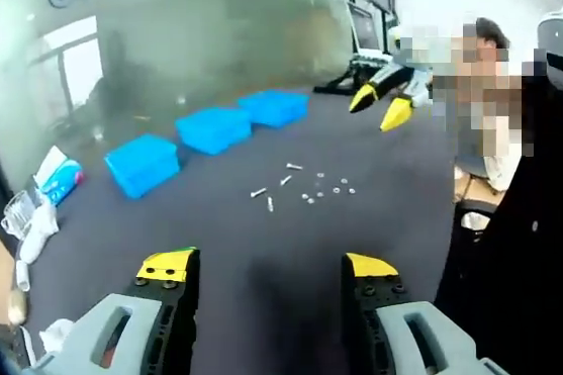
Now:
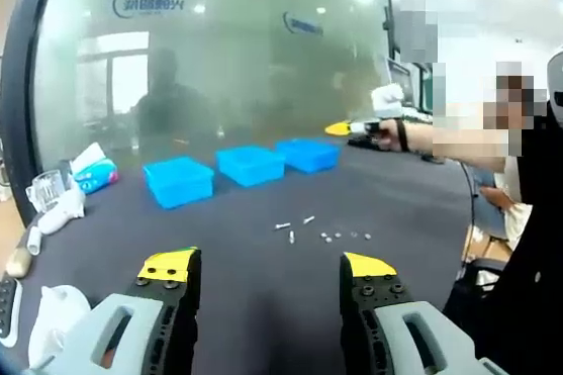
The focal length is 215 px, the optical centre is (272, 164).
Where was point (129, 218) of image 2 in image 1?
[104, 217]
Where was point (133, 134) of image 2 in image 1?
[95, 123]
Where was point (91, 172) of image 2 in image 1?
[57, 179]
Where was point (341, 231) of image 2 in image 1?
[322, 190]
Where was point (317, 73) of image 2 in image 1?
[274, 23]
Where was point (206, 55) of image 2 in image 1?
[153, 24]
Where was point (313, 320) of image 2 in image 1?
[311, 296]
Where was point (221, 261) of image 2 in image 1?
[203, 245]
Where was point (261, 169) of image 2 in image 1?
[227, 132]
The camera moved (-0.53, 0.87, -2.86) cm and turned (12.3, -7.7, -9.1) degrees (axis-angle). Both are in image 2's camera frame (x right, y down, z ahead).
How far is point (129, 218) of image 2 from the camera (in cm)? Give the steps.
In image 1: (104, 217)
Lens distortion: too large to triangulate
Estimated depth ≈ 31.5 cm
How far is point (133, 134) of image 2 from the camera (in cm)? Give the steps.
In image 1: (95, 123)
Lens distortion: too large to triangulate
Estimated depth ≈ 53.6 cm
